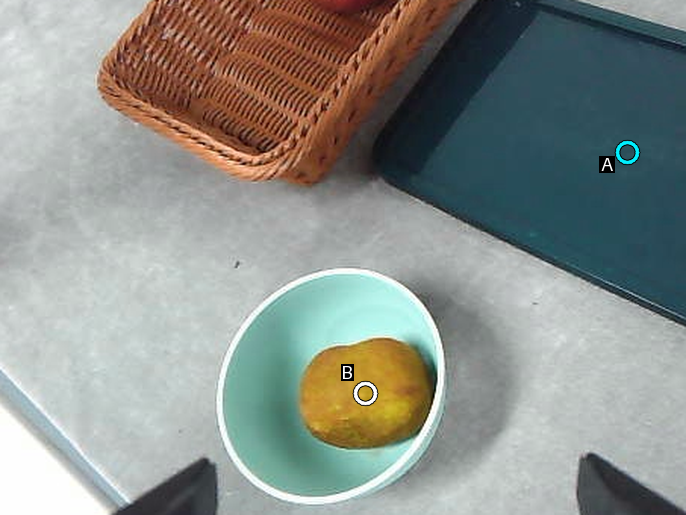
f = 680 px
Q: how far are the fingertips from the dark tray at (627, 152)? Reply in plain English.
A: It measures 32.2 cm.
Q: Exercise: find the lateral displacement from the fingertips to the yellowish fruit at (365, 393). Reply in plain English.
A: That's 1.6 cm to the left.
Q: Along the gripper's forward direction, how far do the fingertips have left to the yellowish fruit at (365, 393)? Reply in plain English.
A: I'd say 19.5 cm.
